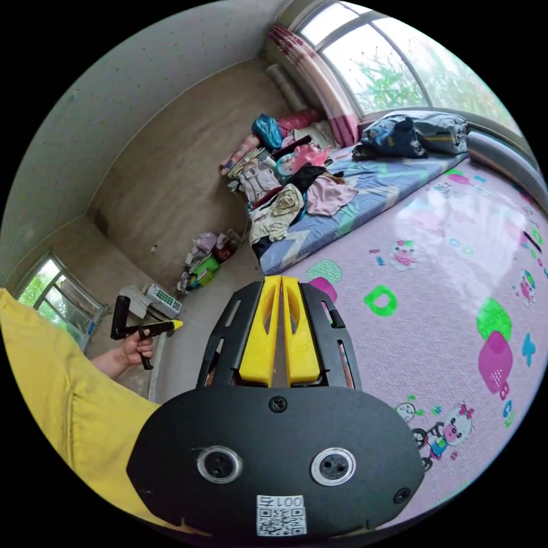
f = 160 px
At which pixel can you see any sheet, and how far away, in m? Answer 'N/A' if you can't see it.
(365, 200), 0.63m
is the spot at pixel (184, 179) nearer to camera compared to the spot at pixel (202, 302)
yes
Give me the range from the camera to the spot at pixel (203, 143). Answer in a sentence.
In this image, the depth of the spot at pixel (203, 143) is roughly 1.67m.
